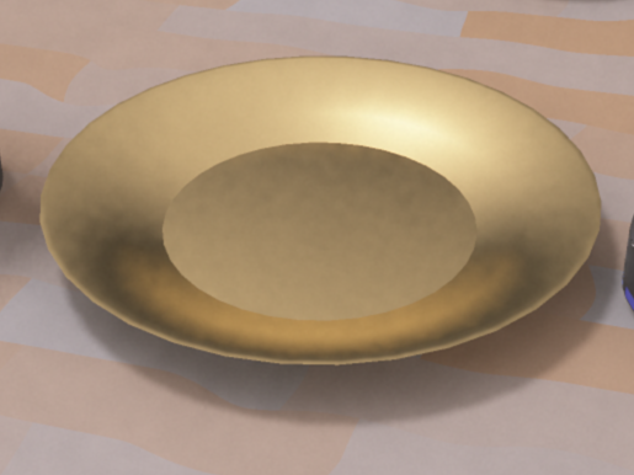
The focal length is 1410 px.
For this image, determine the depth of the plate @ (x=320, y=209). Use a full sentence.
As far as I can tell, the plate @ (x=320, y=209) is 636mm from the camera.
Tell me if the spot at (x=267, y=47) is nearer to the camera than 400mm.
No.
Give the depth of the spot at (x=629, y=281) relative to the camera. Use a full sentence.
The depth at the spot at (x=629, y=281) is 574mm.
